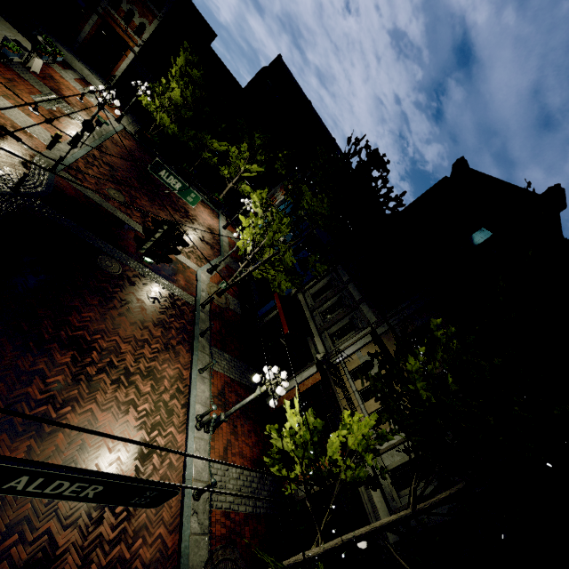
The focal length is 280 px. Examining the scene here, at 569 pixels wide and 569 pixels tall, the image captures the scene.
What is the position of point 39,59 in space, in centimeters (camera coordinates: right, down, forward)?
(-1400, -1289, 1627)

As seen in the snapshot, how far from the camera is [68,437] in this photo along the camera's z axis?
679 cm

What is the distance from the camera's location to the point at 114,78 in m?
24.1

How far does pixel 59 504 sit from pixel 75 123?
62.1 feet

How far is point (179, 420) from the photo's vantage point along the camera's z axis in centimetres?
946

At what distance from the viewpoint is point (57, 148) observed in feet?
44.4

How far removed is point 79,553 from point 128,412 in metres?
3.10

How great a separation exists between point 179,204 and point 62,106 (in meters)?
8.14

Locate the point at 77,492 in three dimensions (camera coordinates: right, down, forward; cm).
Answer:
(-182, 184, 251)

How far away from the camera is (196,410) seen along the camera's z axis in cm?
1010

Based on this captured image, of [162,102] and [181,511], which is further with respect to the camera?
[162,102]

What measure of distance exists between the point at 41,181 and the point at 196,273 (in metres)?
7.75

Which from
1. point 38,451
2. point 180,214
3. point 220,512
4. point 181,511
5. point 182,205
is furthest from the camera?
point 182,205

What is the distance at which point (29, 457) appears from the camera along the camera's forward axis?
6.05m

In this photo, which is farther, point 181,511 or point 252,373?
point 252,373

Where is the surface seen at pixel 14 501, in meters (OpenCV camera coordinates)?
(-5.20, 4.19, 5.48)

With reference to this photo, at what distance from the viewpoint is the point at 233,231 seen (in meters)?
27.1

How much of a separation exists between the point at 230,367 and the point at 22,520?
27.1ft

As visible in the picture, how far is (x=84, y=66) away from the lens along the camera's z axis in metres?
22.2

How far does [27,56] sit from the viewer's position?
52.4 feet

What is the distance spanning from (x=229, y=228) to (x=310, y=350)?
54.7ft

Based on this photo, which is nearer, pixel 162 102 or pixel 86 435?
pixel 86 435

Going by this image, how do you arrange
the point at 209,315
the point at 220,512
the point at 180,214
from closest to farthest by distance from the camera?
1. the point at 220,512
2. the point at 209,315
3. the point at 180,214
